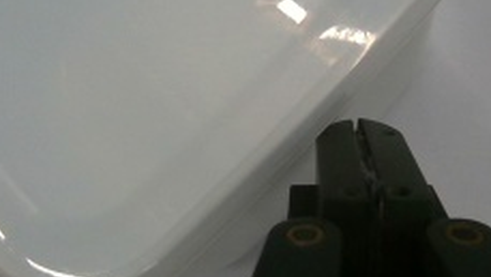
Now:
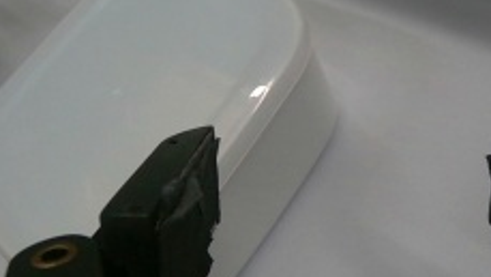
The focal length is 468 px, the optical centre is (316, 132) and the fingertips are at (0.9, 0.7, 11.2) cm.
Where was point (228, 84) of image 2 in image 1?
out of view
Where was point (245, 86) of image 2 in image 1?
[338, 17]
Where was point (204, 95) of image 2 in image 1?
out of view
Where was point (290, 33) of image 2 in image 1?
out of view
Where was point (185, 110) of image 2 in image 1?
[228, 20]
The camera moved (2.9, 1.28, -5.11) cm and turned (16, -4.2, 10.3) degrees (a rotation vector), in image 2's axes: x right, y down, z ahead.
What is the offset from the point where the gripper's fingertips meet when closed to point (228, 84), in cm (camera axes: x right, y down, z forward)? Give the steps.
Same point in image 1: out of view, so can't triangulate
Depth ≈ 15.0 cm
Right of the camera = (x - centre x) × depth / focal length = (228 - 316) × 15.0 / 468 = -2.8 cm
Down from the camera = (y - centre y) × depth / focal length = (84 - 132) × 15.0 / 468 = -1.5 cm
From the fingertips = (right, down, depth) - fingertips = (-2.8, -1.5, 15.0) - (0.9, 0.7, 11.2) = (-3.7, -2.2, 3.8) cm
Between the fingers? no
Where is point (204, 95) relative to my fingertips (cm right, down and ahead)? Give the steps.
Same point in image 1: out of view, so can't triangulate
Depth ≈ 15.1 cm
Right of the camera = (x - centre x) × depth / focal length = (204 - 316) × 15.1 / 468 = -3.6 cm
Down from the camera = (y - centre y) × depth / focal length = (95 - 132) × 15.1 / 468 = -1.2 cm
From the fingertips = (right, down, depth) - fingertips = (-3.6, -1.2, 15.1) - (0.9, 0.7, 11.2) = (-4.5, -1.9, 3.9) cm
Between the fingers? no
